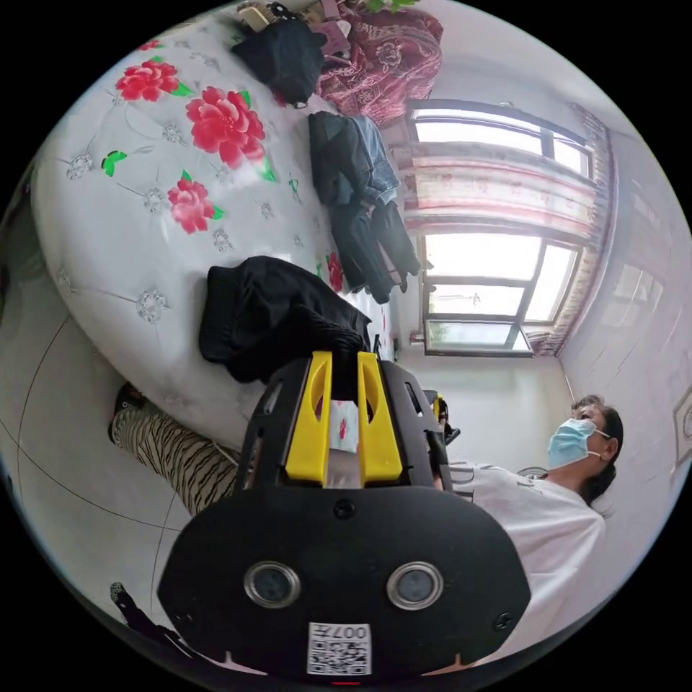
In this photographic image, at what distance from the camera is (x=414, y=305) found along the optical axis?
2523mm

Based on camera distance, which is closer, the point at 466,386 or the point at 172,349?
the point at 172,349

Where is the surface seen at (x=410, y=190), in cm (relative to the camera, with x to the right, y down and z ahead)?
(55.2, -140.8, 140.2)

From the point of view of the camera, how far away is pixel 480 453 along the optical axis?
199.5 cm

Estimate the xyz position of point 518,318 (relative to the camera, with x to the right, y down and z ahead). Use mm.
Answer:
(2623, -502, 2426)

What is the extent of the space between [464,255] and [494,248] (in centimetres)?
37.5

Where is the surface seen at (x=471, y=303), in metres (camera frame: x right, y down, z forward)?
(1.794, -0.687, 2.586)

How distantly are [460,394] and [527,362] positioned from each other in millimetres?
1252

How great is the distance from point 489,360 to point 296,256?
3.035m

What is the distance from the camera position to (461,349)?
8.345 ft

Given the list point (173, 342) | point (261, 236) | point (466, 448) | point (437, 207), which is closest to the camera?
point (173, 342)

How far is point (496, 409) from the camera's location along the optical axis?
2.182 meters

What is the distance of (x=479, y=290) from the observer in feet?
7.758

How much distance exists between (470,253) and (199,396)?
2682 millimetres

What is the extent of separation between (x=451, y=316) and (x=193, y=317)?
317.3 cm

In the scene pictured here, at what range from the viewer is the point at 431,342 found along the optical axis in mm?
2806

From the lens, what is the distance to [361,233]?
0.616 m

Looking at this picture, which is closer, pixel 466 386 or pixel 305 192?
pixel 305 192

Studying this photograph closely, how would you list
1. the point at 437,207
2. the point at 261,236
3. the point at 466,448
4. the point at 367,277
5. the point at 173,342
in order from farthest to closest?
the point at 466,448
the point at 437,207
the point at 367,277
the point at 261,236
the point at 173,342

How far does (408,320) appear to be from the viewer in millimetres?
2700

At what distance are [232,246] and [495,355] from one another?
3053 mm

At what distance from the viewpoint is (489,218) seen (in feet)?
4.030

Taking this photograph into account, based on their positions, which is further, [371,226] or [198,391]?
[371,226]
